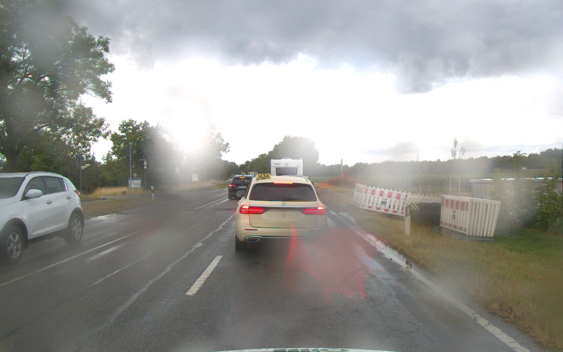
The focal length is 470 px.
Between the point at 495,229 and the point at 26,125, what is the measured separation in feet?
82.3

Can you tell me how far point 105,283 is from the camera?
6.72 metres

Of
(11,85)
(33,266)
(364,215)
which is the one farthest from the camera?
(11,85)

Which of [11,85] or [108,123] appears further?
[108,123]

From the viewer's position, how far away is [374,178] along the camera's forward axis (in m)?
54.4

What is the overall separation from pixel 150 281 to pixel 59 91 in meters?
22.8

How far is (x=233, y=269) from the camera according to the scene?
7.75 m

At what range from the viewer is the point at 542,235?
12.6 m

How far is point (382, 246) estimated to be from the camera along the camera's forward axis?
33.4 ft

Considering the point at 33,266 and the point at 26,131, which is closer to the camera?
the point at 33,266

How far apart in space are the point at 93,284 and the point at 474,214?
10.4m

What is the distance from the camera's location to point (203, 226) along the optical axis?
14.2 metres

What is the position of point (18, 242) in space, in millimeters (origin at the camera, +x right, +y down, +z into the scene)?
(-4901, 1215, 8676)

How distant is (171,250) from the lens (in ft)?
31.3

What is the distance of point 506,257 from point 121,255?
7722 millimetres

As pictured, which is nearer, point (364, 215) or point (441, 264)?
point (441, 264)

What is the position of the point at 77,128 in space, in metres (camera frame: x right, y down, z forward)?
(-15.42, -3.18, 34.94)

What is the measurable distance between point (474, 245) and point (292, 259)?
517 cm

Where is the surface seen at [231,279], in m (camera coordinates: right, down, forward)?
(-0.97, 1.81, 8.43)

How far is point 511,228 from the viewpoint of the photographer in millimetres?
14042

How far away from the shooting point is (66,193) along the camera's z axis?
10.8 metres

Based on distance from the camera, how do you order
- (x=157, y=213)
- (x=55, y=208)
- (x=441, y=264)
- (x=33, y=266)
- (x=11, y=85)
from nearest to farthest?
(x=441, y=264) → (x=33, y=266) → (x=55, y=208) → (x=157, y=213) → (x=11, y=85)

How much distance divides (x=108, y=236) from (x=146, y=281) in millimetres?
6140
